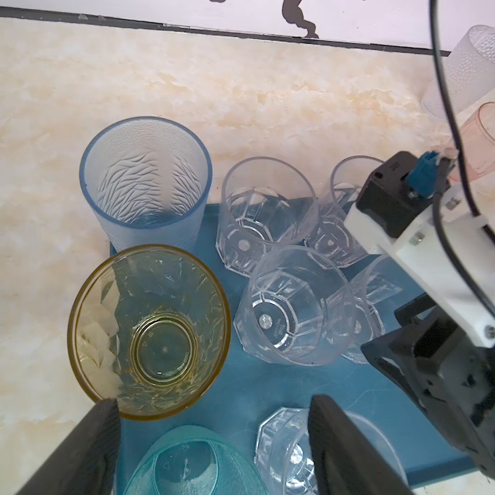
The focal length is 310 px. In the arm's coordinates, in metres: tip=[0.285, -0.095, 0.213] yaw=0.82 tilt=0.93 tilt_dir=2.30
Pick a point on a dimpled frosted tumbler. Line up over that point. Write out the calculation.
Dimpled frosted tumbler: at (146, 169)
Where the gripper would land: (193, 413)
Gap right in the image ≈ -0.039 m
Gap up in the image ≈ 0.165 m
Image right, in the arm's axes = (cos(yaw), sin(yaw)) = (cos(0.82), sin(0.82)) = (0.682, 0.731)
Image up, in the arm's axes = (-sin(yaw), cos(yaw)) = (-0.731, 0.682)
Move = gap right × image right + gap up × image up = -0.039 × (0.682, 0.731) + 0.165 × (-0.731, 0.682) = (-0.147, 0.084) m
Goal = tip + move = (0.285, -0.095) + (-0.147, 0.084) = (0.138, -0.011) m
Distance to move = √((-0.147)² + 0.084²) = 0.169 m
Lined up already (within 0.02 m)? 0.169 ≥ 0.02, so no
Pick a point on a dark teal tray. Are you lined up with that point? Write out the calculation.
Dark teal tray: at (254, 386)
Where the gripper would land: (193, 413)
Gap right in the image ≈ 0.067 m
Gap up in the image ≈ 0.016 m
Image right, in the arm's axes = (cos(yaw), sin(yaw)) = (cos(0.82), sin(0.82)) = (0.682, 0.731)
Image up, in the arm's axes = (-sin(yaw), cos(yaw)) = (-0.731, 0.682)
Move = gap right × image right + gap up × image up = 0.067 × (0.682, 0.731) + 0.016 × (-0.731, 0.682) = (0.034, 0.060) m
Goal = tip + move = (0.285, -0.095) + (0.034, 0.060) = (0.319, -0.035) m
Distance to move = √(0.034² + 0.060²) = 0.069 m
Lined up (within 0.02 m)? 0.069 ≥ 0.02, so no
